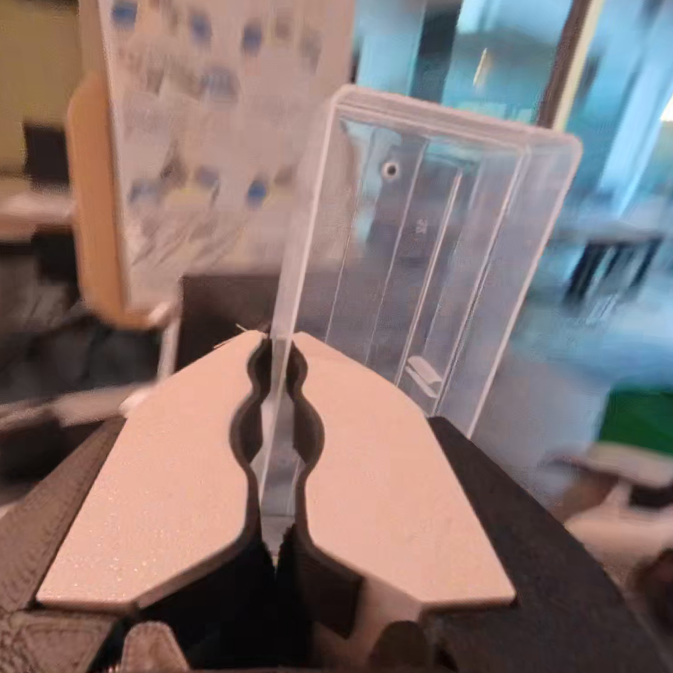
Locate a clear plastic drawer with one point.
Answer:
(442, 272)

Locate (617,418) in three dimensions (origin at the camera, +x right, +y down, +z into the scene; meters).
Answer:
(0.350, 0.109, 0.659)

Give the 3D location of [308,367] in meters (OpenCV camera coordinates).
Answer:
(-0.007, 0.008, 0.110)

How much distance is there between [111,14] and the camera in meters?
0.448

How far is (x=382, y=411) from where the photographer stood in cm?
9.7

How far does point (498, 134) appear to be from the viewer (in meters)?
0.130

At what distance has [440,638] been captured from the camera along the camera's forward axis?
0.194 feet

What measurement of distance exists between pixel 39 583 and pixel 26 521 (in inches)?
0.49

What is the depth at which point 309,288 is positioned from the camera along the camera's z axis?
0.147 m

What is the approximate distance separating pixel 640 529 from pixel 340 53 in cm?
55.9

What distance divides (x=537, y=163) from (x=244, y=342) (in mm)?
85

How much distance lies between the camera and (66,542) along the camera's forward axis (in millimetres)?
65

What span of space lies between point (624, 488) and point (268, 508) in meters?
0.371

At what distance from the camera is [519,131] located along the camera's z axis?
0.127 m

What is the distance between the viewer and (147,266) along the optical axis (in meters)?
0.491
